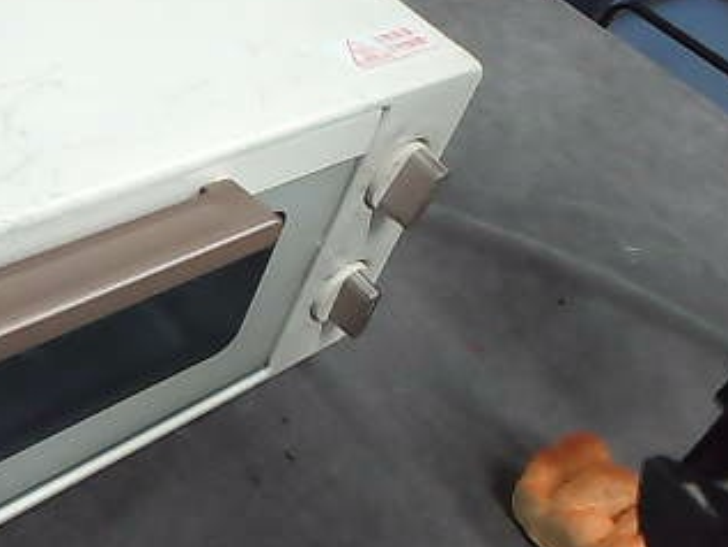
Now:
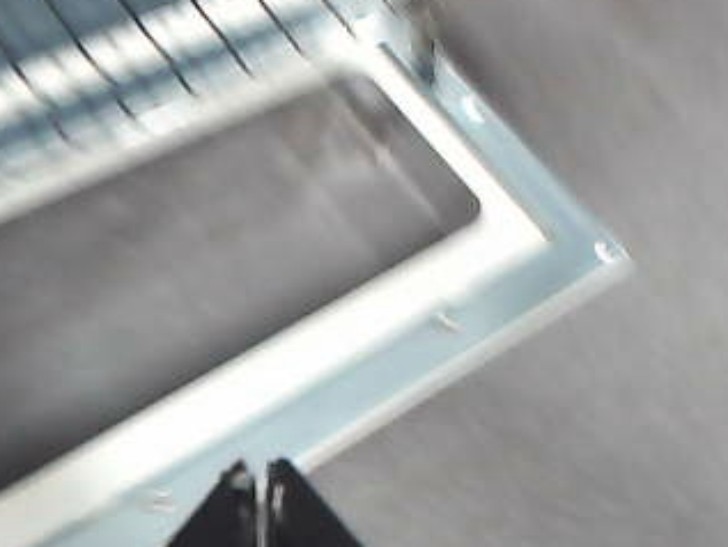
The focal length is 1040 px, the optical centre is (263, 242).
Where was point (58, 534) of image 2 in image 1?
out of view
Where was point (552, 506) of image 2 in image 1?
out of view
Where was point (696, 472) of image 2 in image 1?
out of view
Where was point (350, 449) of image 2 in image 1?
out of view
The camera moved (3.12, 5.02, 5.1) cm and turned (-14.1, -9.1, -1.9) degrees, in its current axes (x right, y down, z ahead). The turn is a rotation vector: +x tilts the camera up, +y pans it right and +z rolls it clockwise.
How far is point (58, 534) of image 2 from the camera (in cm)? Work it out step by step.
Match in image 1: out of view, so can't triangulate
Depth by eye ≈ 30.0 cm
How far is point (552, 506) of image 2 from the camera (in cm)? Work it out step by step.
Match in image 1: out of view, so can't triangulate
Depth by eye ≈ 37.9 cm
